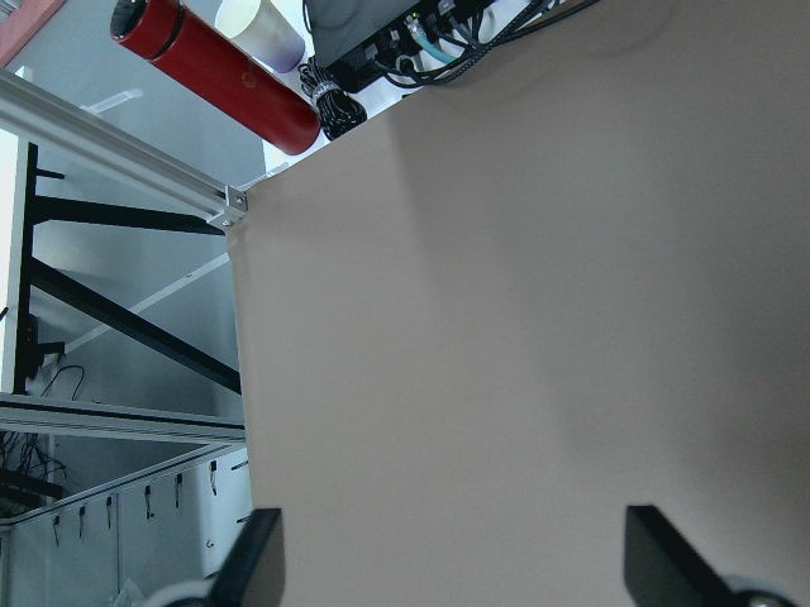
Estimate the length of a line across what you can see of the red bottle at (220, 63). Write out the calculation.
True size ≈ 5.8 cm
Edges: (200, 95), (233, 45)
Size in pixels = √((233 - 200)² + (95 - 45)²) = 60 px
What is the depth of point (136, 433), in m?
1.11
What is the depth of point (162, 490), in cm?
154.1
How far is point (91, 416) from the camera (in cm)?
102.8
